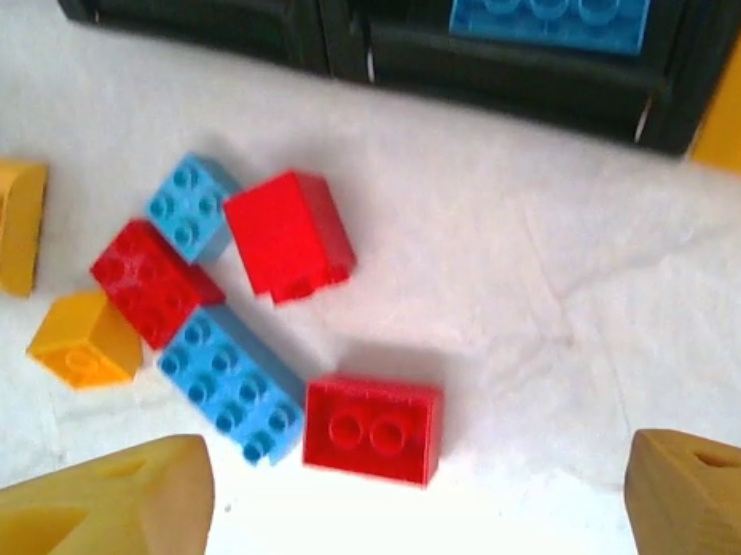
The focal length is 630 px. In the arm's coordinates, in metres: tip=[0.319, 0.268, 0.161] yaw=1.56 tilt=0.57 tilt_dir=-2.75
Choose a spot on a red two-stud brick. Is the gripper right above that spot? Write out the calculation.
Red two-stud brick: pixel (372, 429)
Spot straight below the gripper: (510, 350)
Error right in the picture ≈ -0.048 m
Error up in the picture ≈ -0.028 m
Picture right, in the arm's axes = (cos(yaw), sin(yaw)) = (cos(1.56), sin(1.56)) = (0.011, 1.000)
Picture up, in the arm's axes = (-sin(yaw), cos(yaw)) = (-1.000, 0.011)
Move = error right · picture right + error up · picture up = -0.048 · (0.011, 1.000) + (-0.028) · (-1.000, 0.011) = (0.027, -0.048) m
New position = tip + move = (0.319, 0.268) + (0.027, -0.048) = (0.346, 0.220) m
Distance to move = √(0.027² + (-0.048)²) = 0.055 m
Lined up (within 0.02 m)? 0.055 ≥ 0.02, so no
